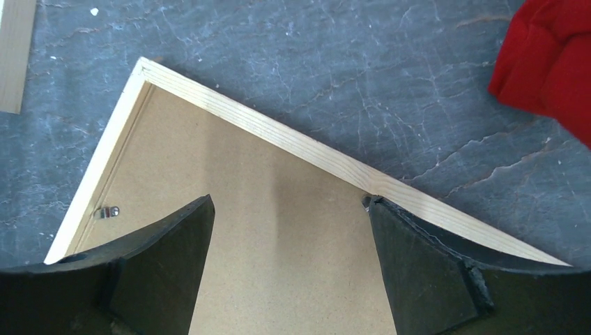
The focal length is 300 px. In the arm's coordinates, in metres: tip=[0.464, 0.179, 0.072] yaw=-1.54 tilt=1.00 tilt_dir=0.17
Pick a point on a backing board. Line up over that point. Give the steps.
Backing board: at (279, 222)
Where the gripper would land: (308, 201)
Offset right in the image ≈ -0.020 m
Offset up in the image ≈ -0.015 m
Image right, in the arm's axes = (cos(yaw), sin(yaw)) = (cos(-1.54), sin(-1.54)) = (0.031, -1.000)
Image up, in the arm's axes = (-sin(yaw), cos(yaw)) = (1.000, 0.031)
Move = offset right × image right + offset up × image up = -0.020 × (0.031, -1.000) + (-0.015) × (1.000, 0.031) = (-0.016, 0.020) m
New position = tip + move = (0.464, 0.179) + (-0.016, 0.020) = (0.448, 0.199) m
Distance to move = √((-0.016)² + 0.020²) = 0.026 m
Lined up before the move (within 0.02 m)? 0.026 ≥ 0.02, so no
